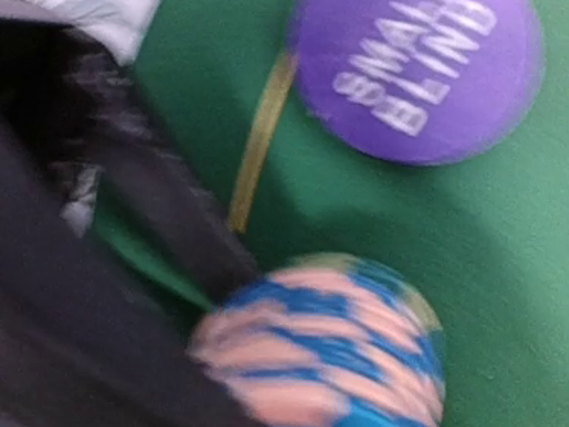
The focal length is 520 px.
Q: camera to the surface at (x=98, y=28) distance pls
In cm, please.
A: Close to 11.7 centimeters.
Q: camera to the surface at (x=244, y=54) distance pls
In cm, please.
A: Close to 10.5 centimeters.
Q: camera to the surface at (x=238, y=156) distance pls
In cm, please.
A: Close to 10.6 centimeters.
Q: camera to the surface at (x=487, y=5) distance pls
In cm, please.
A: Close to 8.8 centimeters.
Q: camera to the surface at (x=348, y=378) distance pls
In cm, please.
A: Close to 6.4 centimeters.
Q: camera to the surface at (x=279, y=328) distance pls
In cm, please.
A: Close to 7.1 centimeters.
